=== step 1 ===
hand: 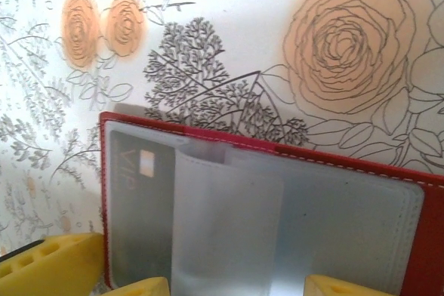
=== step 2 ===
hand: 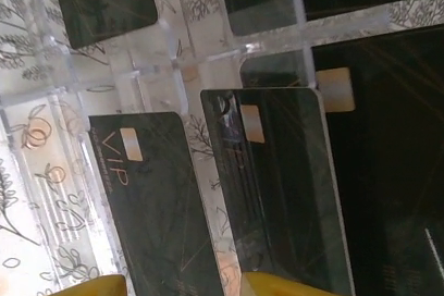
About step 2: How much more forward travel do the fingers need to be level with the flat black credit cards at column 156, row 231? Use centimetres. Approximately 4.4 cm.
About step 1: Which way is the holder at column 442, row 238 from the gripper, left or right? Right.
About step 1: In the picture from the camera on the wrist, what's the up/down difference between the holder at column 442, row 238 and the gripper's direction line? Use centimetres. Up: 2.6 cm.
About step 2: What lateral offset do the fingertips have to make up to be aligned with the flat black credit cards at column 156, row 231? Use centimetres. Left: 0.9 cm.
